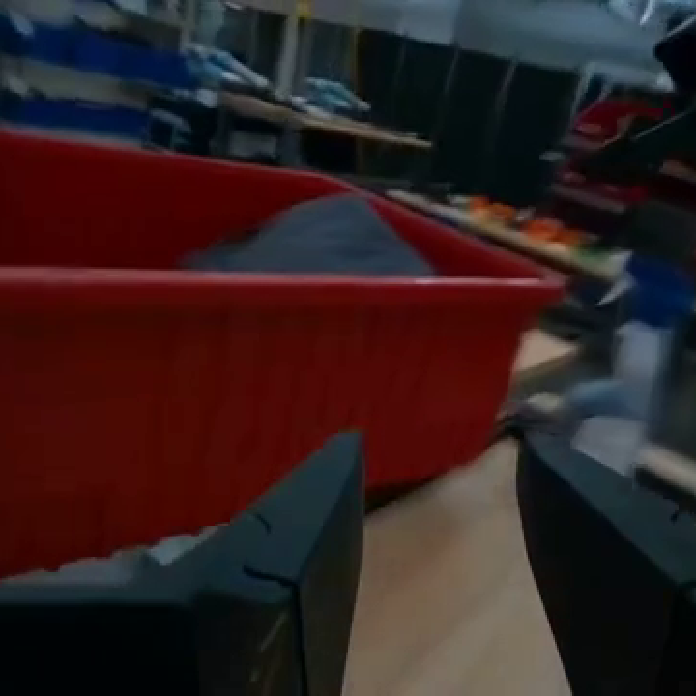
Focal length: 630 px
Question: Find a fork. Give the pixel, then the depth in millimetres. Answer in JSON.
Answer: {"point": null, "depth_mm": null}

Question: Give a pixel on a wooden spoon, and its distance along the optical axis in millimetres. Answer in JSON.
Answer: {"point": null, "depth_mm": null}

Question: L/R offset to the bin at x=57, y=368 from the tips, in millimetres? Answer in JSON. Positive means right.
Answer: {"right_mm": -188}

